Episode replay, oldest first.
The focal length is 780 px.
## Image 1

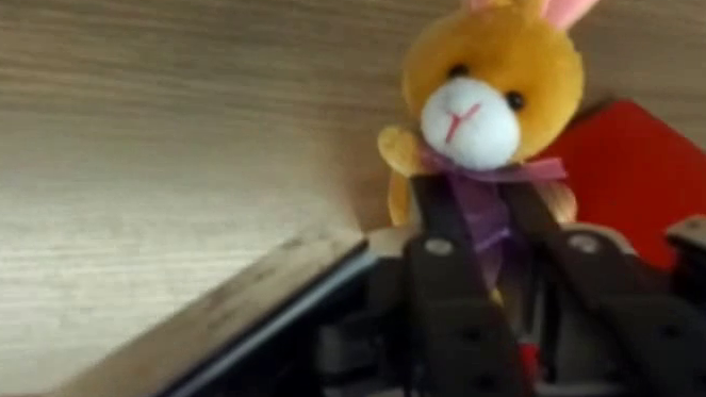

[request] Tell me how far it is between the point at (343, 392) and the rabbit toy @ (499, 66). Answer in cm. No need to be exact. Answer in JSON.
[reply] {"estimate_cm": 7}
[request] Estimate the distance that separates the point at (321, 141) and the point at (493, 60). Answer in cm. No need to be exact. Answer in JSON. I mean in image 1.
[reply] {"estimate_cm": 13}
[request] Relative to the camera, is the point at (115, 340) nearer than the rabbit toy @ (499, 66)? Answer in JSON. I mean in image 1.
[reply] {"estimate": false}
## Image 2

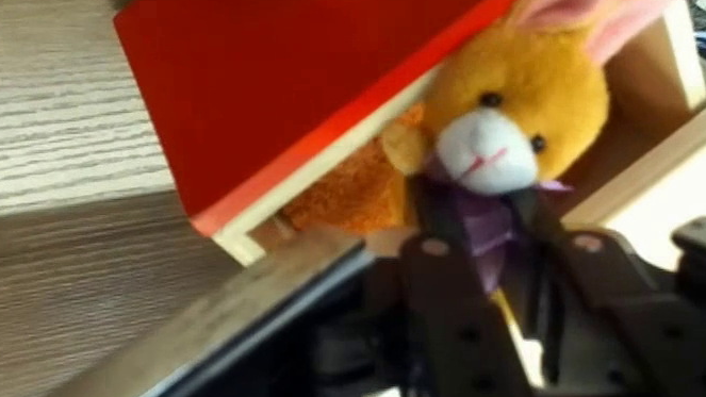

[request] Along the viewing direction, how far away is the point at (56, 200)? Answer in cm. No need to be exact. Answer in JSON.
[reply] {"estimate_cm": 26}
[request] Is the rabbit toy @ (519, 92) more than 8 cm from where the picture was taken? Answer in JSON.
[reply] {"estimate": true}
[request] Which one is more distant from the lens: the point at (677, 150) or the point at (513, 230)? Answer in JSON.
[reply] {"estimate": "point at (677, 150)"}
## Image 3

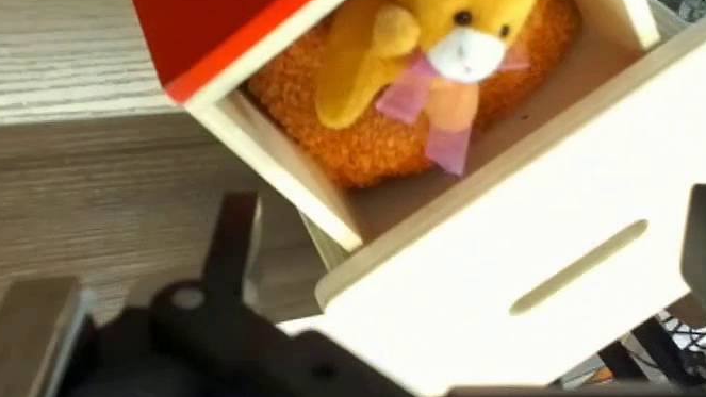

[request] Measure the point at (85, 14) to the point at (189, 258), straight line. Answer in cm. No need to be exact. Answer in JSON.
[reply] {"estimate_cm": 15}
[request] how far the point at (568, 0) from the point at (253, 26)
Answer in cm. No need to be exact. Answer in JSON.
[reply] {"estimate_cm": 12}
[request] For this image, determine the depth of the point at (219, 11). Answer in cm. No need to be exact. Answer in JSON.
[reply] {"estimate_cm": 19}
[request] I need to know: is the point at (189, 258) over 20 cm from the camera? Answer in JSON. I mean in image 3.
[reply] {"estimate": true}
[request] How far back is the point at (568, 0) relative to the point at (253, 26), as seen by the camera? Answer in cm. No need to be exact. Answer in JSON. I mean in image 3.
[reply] {"estimate_cm": 6}
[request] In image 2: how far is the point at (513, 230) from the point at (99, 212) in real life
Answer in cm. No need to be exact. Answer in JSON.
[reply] {"estimate_cm": 17}
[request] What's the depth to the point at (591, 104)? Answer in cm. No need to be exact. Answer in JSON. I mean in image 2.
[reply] {"estimate_cm": 15}
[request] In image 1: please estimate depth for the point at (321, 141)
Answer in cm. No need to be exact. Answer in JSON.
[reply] {"estimate_cm": 28}
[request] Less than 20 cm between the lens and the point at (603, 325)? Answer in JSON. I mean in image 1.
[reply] {"estimate": true}
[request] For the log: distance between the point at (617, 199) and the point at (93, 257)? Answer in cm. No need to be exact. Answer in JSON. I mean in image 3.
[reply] {"estimate_cm": 23}
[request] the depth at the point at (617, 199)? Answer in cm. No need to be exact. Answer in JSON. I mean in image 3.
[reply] {"estimate_cm": 26}
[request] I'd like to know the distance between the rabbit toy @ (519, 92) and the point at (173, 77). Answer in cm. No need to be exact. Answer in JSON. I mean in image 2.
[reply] {"estimate_cm": 9}
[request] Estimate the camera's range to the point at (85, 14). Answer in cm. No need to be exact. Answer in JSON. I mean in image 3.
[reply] {"estimate_cm": 27}
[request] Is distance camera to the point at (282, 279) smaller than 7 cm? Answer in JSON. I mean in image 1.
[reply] {"estimate": false}
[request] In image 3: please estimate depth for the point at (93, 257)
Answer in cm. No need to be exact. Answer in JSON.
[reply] {"estimate_cm": 35}
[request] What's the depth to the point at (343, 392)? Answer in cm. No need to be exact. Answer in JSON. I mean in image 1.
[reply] {"estimate_cm": 12}
